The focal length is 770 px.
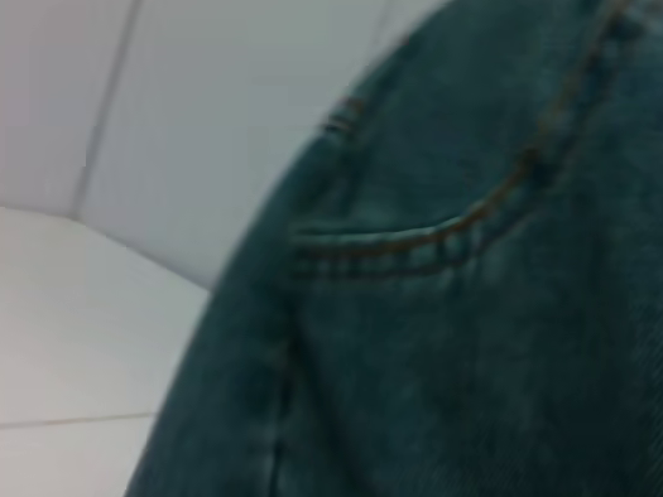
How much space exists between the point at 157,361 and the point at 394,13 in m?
0.436

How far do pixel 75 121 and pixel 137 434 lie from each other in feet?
2.082

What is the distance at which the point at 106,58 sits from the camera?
38.51 inches

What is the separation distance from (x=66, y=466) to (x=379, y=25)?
0.569 metres

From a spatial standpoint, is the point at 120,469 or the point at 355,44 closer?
the point at 120,469

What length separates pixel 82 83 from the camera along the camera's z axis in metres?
0.967

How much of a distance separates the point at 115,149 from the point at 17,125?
12.0 cm

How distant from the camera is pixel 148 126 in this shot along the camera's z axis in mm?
968

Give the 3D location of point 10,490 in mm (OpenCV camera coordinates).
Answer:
(-144, 109, 344)

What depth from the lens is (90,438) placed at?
41.9 cm

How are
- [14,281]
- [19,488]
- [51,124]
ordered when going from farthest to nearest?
[51,124] > [14,281] > [19,488]

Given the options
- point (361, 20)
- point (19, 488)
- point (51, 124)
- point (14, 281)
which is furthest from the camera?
point (51, 124)

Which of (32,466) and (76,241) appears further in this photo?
(76,241)

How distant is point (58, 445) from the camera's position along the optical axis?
0.399 metres

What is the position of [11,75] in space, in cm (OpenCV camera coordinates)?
(-36.9, -20.1, 89.9)

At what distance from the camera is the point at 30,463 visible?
37.3 cm

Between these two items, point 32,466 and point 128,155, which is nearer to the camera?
point 32,466

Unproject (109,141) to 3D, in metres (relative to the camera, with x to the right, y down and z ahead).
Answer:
(-0.287, -0.138, 0.997)

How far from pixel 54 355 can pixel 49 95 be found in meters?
0.513

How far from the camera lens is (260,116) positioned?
88.0cm

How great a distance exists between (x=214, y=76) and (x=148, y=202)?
0.177m

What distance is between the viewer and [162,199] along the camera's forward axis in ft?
3.122

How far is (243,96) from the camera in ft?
2.935
